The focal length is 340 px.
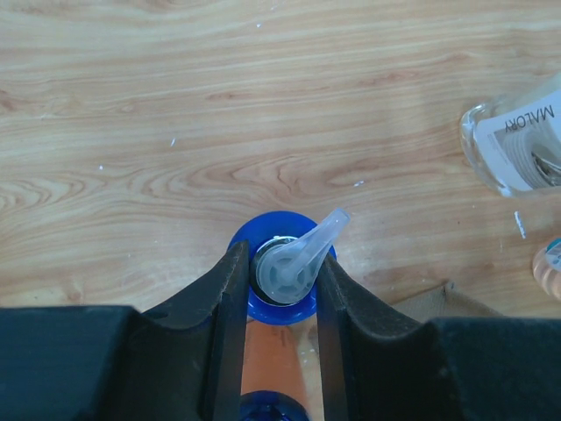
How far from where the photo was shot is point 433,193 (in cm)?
30.7

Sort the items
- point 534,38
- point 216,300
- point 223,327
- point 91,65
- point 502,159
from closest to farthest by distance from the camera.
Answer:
point 223,327 → point 216,300 → point 502,159 → point 91,65 → point 534,38

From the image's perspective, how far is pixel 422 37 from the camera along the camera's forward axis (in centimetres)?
30.4

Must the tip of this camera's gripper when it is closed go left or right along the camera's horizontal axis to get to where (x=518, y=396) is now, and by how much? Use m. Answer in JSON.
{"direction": "right", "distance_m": 0.021}

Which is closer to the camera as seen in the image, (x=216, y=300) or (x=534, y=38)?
(x=216, y=300)

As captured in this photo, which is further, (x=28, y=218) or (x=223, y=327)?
(x=28, y=218)

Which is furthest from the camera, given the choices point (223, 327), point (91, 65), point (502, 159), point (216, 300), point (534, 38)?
point (534, 38)

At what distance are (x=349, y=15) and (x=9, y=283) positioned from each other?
373 millimetres

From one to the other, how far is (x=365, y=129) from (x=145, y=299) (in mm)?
242

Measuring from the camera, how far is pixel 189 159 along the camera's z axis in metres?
0.29

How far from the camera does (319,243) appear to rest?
5.23 inches

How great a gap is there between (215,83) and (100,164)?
0.392 ft

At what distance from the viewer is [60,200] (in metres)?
0.29

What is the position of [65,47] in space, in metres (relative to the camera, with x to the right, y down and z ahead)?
(-0.186, -0.140, 0.285)

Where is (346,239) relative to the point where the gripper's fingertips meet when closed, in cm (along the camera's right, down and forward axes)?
(5.4, 0.5, 15.3)

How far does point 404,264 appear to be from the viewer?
12.04 inches

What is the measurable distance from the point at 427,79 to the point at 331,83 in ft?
0.29

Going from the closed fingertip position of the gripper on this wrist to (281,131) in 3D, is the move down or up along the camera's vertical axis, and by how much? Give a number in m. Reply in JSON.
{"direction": "up", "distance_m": 0.090}

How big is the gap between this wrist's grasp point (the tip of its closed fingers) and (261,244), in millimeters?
15

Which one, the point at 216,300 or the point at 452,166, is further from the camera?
the point at 452,166

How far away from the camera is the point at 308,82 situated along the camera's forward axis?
0.30 m

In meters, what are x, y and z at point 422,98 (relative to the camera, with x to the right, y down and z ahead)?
(0.122, -0.103, 0.305)

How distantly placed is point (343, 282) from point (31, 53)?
0.33 m

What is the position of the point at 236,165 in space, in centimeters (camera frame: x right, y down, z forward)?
(-4.3, -4.2, 29.6)

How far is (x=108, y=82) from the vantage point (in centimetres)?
28.8

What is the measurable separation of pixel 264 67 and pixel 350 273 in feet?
0.64

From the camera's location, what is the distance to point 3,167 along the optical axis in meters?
0.28
